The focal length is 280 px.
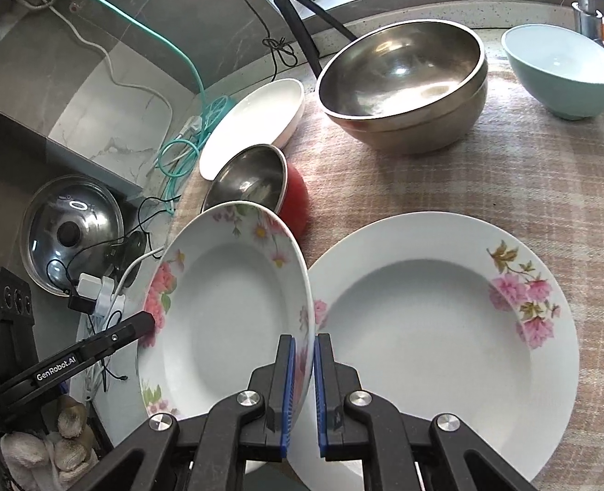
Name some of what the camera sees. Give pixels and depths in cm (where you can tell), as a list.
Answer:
- pot lid (72, 235): 51.6 cm
- teal bowl (565, 69)

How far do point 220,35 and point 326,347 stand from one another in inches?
24.03

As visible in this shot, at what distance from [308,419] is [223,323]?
0.09 m

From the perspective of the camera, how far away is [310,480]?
0.14m

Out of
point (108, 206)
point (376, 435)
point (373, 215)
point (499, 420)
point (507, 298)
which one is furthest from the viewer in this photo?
point (108, 206)

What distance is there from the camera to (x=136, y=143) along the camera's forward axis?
0.55m

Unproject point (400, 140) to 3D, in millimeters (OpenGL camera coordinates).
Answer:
(67, 74, -179)

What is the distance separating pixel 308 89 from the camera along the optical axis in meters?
0.42

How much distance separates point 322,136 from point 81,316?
81.6 centimetres

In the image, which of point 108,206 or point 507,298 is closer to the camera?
point 507,298

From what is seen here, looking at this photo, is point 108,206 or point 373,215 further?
point 108,206

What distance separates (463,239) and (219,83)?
0.65 metres

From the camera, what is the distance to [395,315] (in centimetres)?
17.8

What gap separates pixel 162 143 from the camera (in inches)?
23.79

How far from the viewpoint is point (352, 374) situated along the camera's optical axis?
3.49 inches

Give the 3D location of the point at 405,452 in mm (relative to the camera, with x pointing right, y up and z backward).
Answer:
(24, -48, -50)

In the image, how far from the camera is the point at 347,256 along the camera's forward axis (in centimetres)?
19.5

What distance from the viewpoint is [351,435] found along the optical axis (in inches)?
2.47
